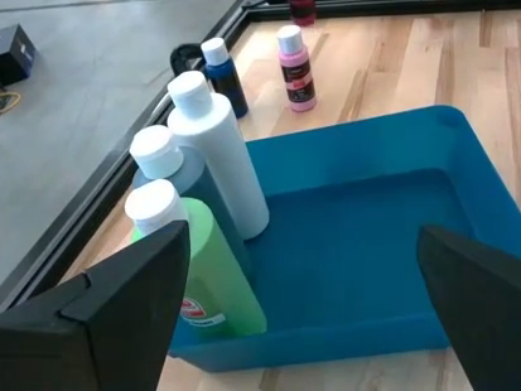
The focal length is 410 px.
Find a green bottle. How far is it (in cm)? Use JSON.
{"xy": [222, 313], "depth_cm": 25.4}
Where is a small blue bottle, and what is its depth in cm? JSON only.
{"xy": [220, 68], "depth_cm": 47.6}
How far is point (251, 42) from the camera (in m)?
0.659
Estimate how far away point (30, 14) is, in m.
3.912
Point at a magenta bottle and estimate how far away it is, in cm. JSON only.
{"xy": [295, 63], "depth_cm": 45.9}
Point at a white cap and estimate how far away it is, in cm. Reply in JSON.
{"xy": [155, 151], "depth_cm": 24.0}
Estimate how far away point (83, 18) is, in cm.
351.0
